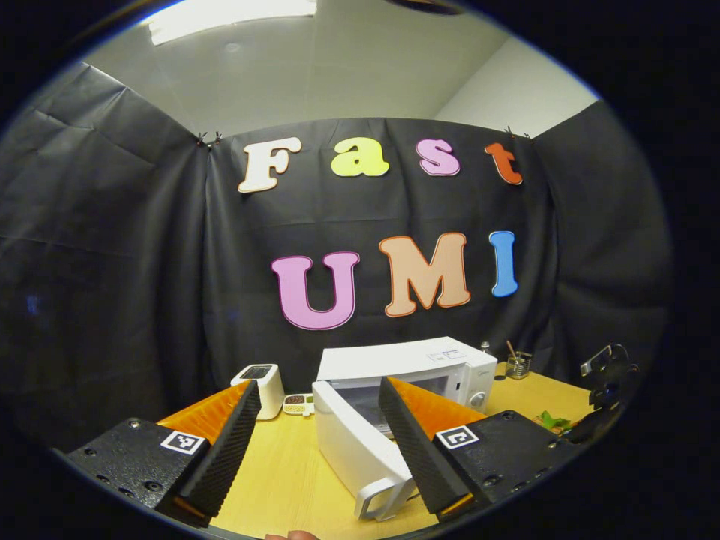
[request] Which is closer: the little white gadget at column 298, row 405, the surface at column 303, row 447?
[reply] the surface at column 303, row 447
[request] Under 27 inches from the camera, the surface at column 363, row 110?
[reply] nope
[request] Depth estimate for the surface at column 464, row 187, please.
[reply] 35.0 inches
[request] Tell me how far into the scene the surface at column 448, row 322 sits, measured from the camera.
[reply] 32.3 inches
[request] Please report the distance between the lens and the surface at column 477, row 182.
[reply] 35.3 inches
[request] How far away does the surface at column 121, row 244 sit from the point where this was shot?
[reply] 15.7 inches
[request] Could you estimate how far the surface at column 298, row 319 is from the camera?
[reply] 31.0 inches
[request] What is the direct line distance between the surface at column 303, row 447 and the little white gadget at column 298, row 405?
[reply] 8.4 inches
